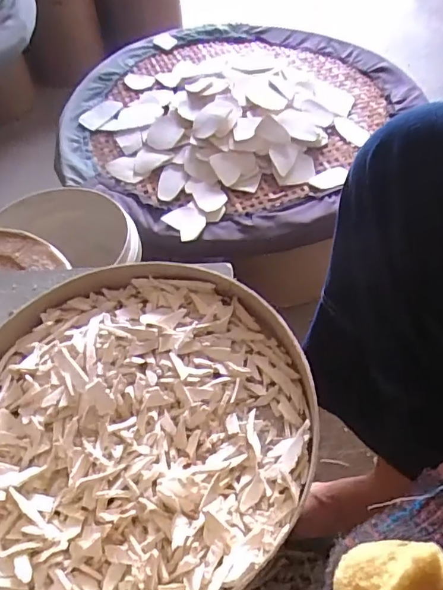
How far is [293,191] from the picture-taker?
0.899 metres

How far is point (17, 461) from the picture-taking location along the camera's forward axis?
384 millimetres

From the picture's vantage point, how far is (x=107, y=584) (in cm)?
32.8

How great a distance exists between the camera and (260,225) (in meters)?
0.859

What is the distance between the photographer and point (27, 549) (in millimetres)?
336

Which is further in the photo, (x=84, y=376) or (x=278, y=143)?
(x=278, y=143)

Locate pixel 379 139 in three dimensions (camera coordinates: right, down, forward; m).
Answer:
(0.119, -0.118, 0.353)

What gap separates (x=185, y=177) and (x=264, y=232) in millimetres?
209

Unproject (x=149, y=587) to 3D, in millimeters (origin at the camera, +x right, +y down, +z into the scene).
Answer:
(-49, 199, 317)

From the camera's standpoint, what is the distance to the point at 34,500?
1.190 feet

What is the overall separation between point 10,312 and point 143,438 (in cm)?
21.5

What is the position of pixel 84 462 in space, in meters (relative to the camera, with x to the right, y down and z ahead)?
(-0.107, 0.130, 0.365)

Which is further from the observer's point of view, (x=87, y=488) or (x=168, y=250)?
(x=168, y=250)

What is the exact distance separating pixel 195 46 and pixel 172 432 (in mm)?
1002

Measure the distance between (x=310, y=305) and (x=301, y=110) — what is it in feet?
1.378

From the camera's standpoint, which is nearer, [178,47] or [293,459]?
[293,459]

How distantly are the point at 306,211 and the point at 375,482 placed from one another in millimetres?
524

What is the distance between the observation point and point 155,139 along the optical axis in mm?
973

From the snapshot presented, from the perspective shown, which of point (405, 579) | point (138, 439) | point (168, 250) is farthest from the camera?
point (168, 250)

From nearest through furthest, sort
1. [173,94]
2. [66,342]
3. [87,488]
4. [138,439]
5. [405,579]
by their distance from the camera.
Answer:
[405,579], [87,488], [138,439], [66,342], [173,94]

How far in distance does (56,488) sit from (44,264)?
265mm

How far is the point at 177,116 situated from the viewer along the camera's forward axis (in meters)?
0.979

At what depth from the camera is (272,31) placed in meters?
1.101
